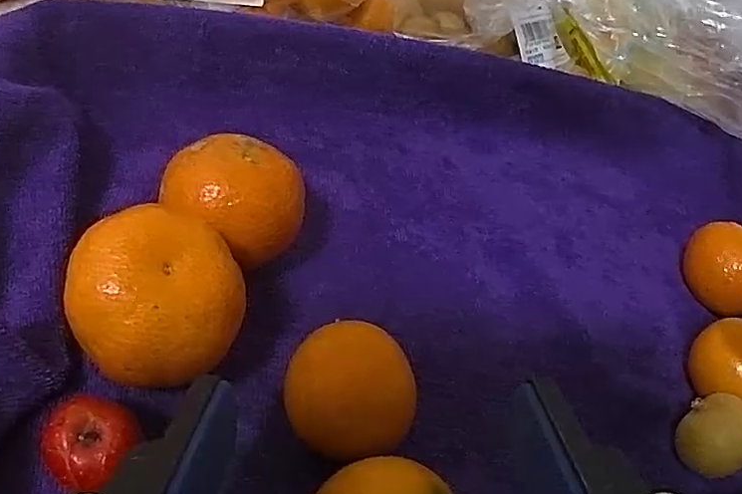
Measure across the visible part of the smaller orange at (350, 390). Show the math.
Real span ~ 3.1 cm
Edge pixels: (285, 413), (412, 370)
Span in the image = sqrt((412 - 285)**2 + (413 - 370)**2) = 134 px
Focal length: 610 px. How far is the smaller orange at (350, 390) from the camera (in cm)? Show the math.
Depth = focal length * real span / span in the image = 610 * 3.1 / 134 = 14.1 cm
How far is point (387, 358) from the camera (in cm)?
14.2
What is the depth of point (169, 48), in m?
0.209
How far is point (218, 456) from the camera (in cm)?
9.6
